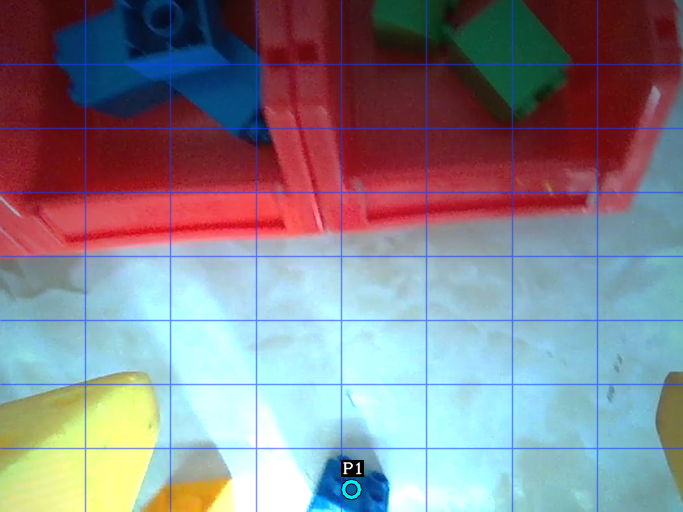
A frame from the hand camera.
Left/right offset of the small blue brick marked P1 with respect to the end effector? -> With respect to the gripper tips, the lateral displacement of the small blue brick marked P1 is 2.3cm to the left.
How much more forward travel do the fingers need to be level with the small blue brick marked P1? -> The approach depth from the fingertips to the small blue brick marked P1 is about 7.0cm.
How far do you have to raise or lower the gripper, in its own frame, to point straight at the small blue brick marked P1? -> To line the gripper up with the small blue brick marked P1 in its own frame, it must move 12.6cm down.
